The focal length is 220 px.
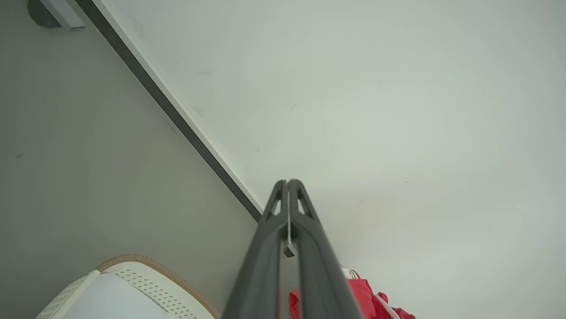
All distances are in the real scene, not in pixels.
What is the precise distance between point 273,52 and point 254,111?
173 millimetres

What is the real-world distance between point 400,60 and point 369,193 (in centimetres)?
44.1

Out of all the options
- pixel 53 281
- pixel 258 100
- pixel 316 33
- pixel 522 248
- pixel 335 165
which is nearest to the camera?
pixel 53 281

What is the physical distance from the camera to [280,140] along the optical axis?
2.318 ft

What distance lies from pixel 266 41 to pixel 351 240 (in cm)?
82.4

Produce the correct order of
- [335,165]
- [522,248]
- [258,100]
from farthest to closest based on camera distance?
[522,248] → [335,165] → [258,100]

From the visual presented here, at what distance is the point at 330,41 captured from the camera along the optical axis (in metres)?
0.534

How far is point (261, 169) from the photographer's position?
0.783 meters

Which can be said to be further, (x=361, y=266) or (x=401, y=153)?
(x=361, y=266)

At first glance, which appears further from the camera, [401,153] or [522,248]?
[522,248]

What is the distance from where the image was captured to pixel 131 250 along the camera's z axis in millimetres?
467

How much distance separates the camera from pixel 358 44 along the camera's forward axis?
1.741ft

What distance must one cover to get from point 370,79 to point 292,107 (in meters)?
0.225

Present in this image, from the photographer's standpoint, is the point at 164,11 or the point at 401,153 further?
the point at 401,153

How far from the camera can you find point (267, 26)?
1.745ft

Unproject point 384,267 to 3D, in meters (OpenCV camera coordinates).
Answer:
(0.482, 0.472, 1.018)

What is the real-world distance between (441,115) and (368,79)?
0.241 metres

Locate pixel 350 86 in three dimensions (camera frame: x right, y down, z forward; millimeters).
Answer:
(184, -225, 589)

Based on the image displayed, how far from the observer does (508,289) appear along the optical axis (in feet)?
3.325

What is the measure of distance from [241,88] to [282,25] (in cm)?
19.7

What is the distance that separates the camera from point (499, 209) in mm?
751

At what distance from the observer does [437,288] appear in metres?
1.066

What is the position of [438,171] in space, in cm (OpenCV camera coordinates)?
(51.2, 0.9, 70.1)
